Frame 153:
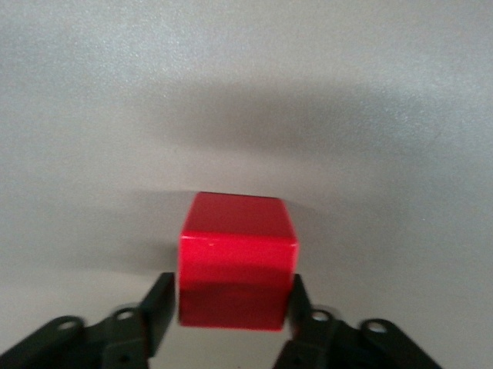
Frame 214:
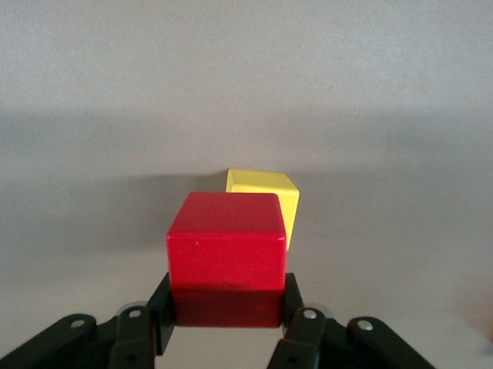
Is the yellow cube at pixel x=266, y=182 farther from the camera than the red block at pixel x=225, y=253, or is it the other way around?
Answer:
The yellow cube
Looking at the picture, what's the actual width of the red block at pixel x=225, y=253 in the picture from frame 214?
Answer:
Approx. 0.049 m
